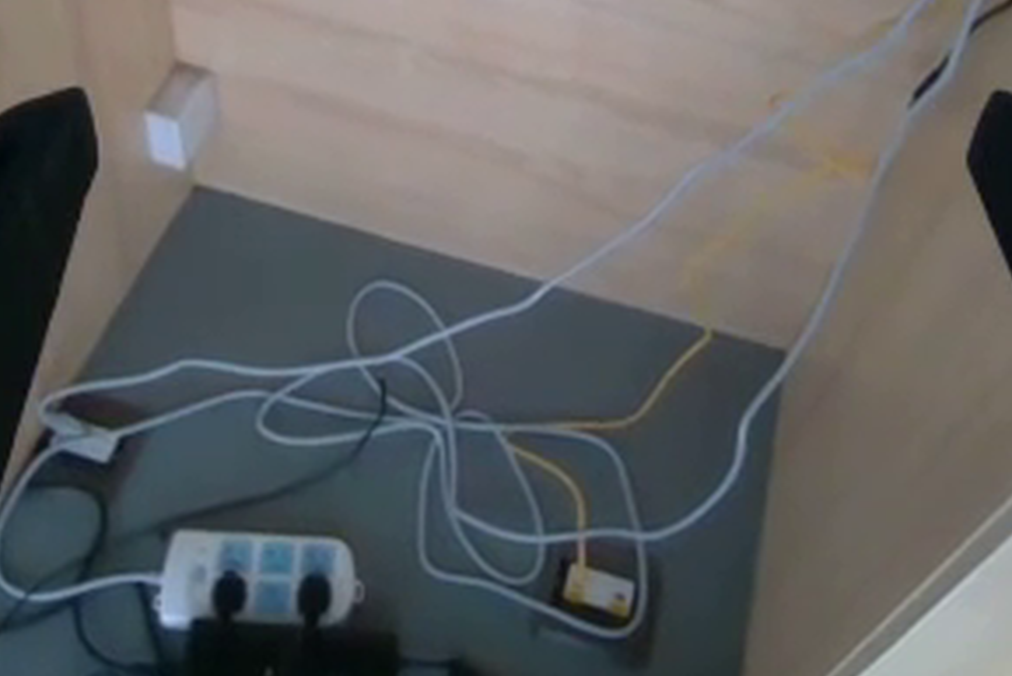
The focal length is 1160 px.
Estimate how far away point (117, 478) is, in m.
1.118
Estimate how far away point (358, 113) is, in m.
1.173
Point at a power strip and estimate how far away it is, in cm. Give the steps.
Pixel: (257, 569)
Opposite edges: (156, 587), (355, 569)
Size in the image = √((355 - 156)² + (587 - 569)²) = 200 px
Physical size ≈ 17.7 cm
Distance from the camera = focal length × physical size / size in the image = 1160 × 17.7 / 200 = 102.7 cm
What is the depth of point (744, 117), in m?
1.039
